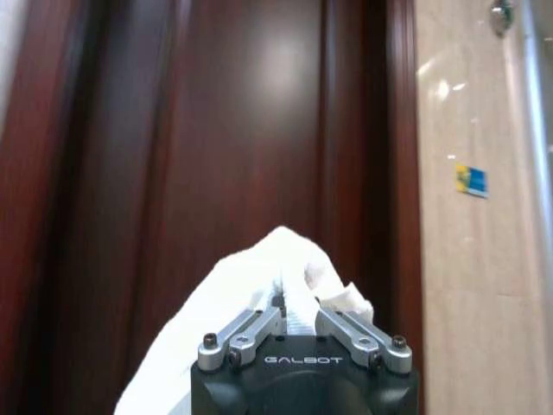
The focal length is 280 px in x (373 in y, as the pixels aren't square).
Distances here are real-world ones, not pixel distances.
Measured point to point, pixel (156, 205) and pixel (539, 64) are 120 cm apart.
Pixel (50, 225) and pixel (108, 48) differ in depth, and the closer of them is pixel (50, 225).
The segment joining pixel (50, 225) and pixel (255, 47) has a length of 55 cm.
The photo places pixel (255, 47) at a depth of 75 cm.
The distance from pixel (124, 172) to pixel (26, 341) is 28 cm.
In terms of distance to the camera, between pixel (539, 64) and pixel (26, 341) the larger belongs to pixel (539, 64).
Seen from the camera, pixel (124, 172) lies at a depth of 61 cm.
